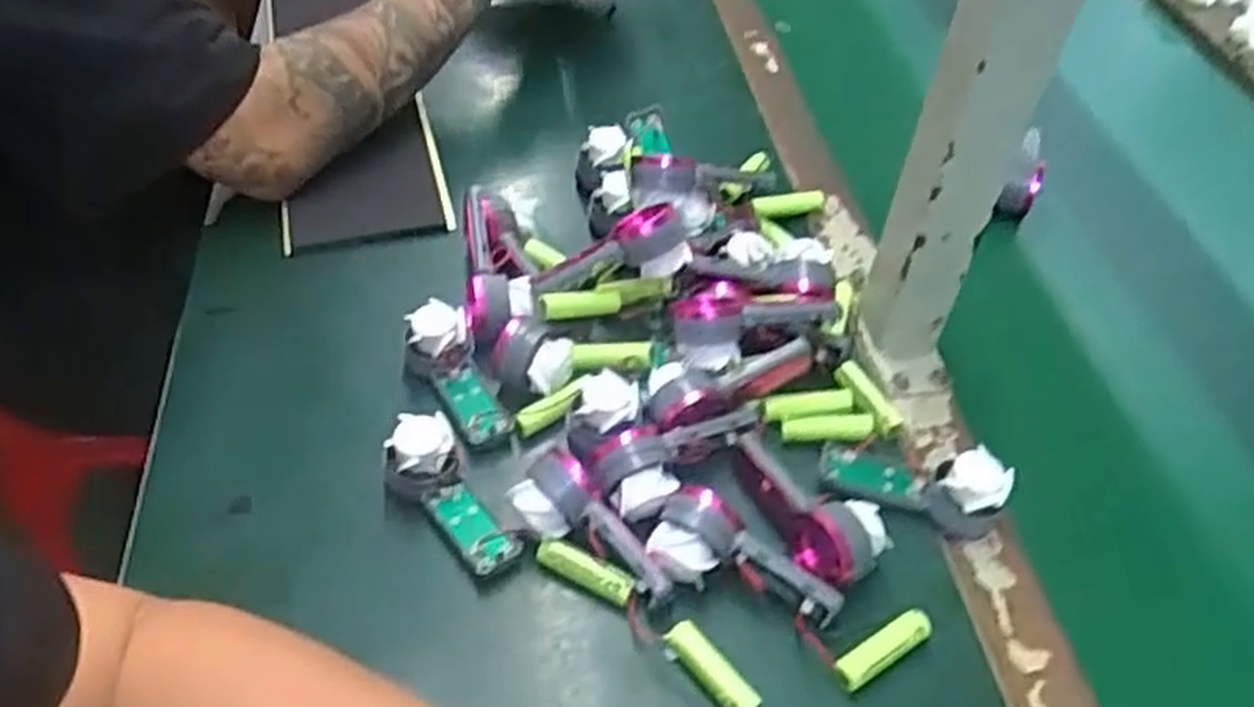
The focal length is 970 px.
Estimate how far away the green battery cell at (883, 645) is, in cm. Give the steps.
Endpoints: (841, 679), (928, 617)
Actual span ≈ 4.9 cm
Span in the image = sqrt((928 - 841)^2 + (679 - 617)^2) = 107 px
Distance = focal length * actual span / span in the image = 970 * 4.9 / 107 = 44.4 cm
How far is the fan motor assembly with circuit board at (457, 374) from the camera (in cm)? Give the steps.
Endpoints: (422, 304), (485, 448)
Actual span ≈ 8.7 cm
Span in the image = sqrt((485 - 422)^2 + (448 - 304)^2) = 157 px
Distance = focal length * actual span / span in the image = 970 * 8.7 / 157 = 53.8 cm
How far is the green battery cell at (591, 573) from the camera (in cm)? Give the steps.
Endpoints: (538, 545), (631, 595)
Actual span ≈ 5.1 cm
Span in the image = sqrt((631 - 538)^2 + (595 - 545)^2) = 106 px
Distance = focal length * actual span / span in the image = 970 * 5.1 / 106 = 46.7 cm
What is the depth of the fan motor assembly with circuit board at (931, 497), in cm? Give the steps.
Endpoints: (819, 479), (1016, 480)
Actual span ≈ 10.0 cm
Span in the image = sqrt((1016 - 819)^2 + (480 - 479)^2) = 197 px
Distance = focal length * actual span / span in the image = 970 * 10.0 / 197 = 49.2 cm
